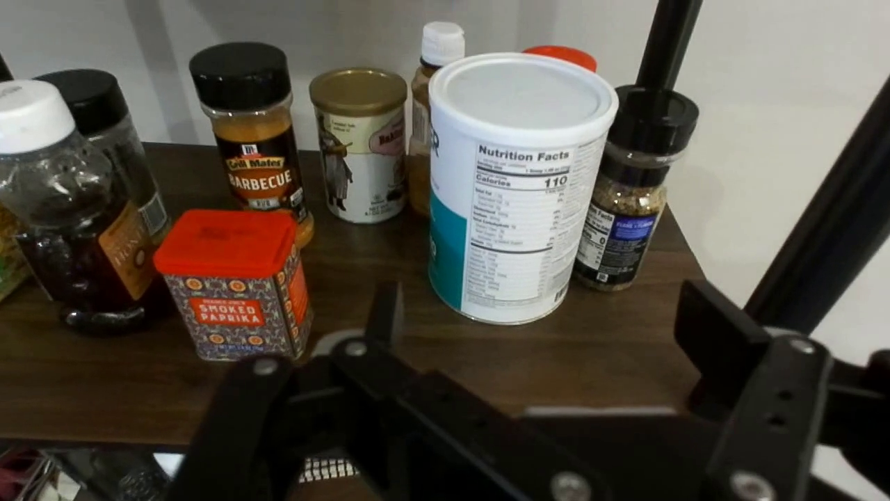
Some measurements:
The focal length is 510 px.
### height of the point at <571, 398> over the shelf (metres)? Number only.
0.000

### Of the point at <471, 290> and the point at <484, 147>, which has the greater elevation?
point at <484, 147>

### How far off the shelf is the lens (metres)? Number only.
0.259

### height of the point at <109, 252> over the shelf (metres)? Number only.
0.063

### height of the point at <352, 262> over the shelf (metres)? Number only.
0.000

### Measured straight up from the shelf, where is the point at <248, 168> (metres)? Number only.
0.076

